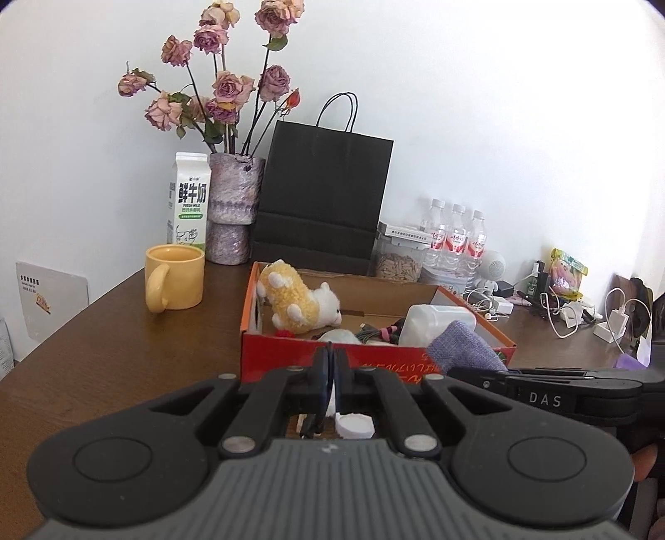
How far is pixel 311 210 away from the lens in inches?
25.15

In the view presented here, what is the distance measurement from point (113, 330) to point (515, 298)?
3.116 ft

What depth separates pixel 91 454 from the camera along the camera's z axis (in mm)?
42

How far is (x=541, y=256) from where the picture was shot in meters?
0.824

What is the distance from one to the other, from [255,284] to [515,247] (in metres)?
0.777

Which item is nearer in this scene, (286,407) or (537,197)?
(286,407)

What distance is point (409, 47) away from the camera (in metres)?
0.622

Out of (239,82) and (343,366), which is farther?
(239,82)

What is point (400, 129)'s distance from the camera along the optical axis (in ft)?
2.278

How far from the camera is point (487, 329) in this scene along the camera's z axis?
39.8 cm

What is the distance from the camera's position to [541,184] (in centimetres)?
75.2

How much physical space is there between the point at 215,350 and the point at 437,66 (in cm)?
81.9

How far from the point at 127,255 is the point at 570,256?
1375 millimetres

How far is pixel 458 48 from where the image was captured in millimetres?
622

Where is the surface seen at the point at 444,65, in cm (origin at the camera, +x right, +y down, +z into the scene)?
(30.0, -56.1, 63.9)

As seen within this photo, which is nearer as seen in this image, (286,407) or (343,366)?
(286,407)

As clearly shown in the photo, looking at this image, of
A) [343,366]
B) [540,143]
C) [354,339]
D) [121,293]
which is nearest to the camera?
[343,366]

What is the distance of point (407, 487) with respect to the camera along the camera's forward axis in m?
0.044

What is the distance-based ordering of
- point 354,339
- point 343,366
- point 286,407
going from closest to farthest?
point 286,407, point 343,366, point 354,339

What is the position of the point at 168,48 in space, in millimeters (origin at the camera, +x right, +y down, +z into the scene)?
(-317, -448, 419)

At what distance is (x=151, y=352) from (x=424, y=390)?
33.4cm

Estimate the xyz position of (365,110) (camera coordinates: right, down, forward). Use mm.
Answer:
(84, -407, 676)

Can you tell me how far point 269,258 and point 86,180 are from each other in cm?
63.3
